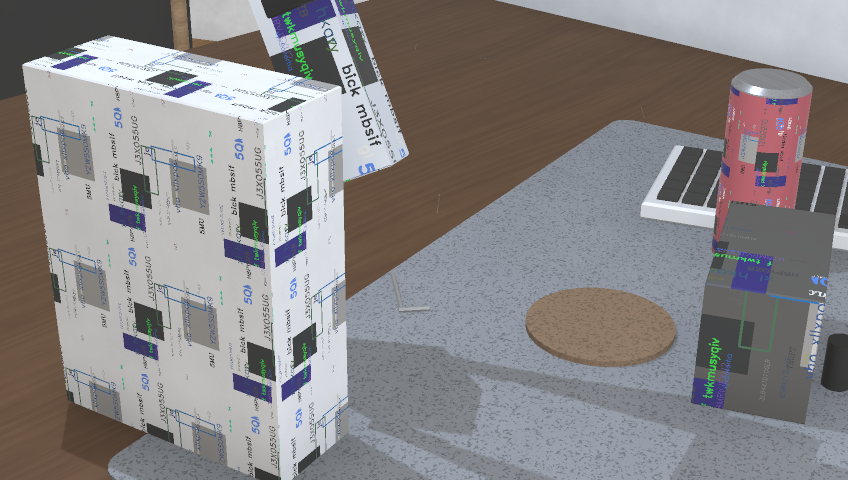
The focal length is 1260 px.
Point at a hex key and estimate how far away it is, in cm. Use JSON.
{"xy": [400, 300], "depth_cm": 83.2}
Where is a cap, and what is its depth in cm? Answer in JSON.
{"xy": [836, 363], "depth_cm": 73.4}
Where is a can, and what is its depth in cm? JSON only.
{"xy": [763, 141], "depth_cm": 83.5}
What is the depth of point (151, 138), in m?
0.607
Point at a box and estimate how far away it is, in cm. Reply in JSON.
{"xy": [196, 248], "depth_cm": 61.9}
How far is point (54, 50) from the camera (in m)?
2.177
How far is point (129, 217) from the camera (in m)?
0.637
